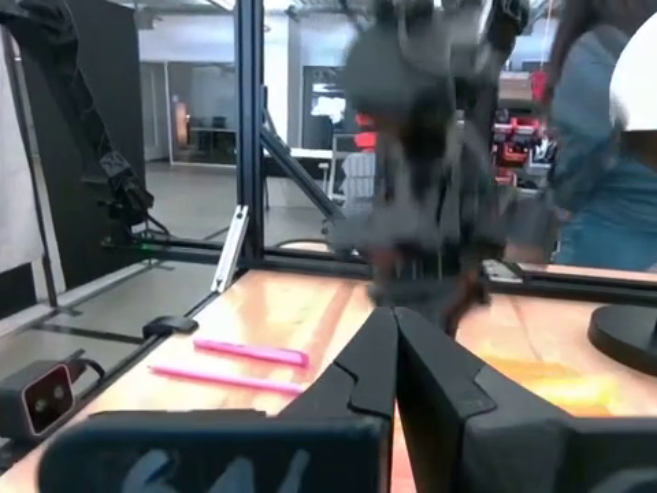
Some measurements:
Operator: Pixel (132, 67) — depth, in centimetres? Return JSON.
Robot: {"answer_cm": 272.7}
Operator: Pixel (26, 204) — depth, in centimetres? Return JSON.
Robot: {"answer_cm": 222.9}
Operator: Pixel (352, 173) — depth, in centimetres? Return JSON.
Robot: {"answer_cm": 272.2}
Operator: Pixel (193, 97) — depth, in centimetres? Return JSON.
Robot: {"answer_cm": 465.1}
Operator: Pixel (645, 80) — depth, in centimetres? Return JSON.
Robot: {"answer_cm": 42.8}
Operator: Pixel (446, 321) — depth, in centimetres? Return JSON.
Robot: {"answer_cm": 27.8}
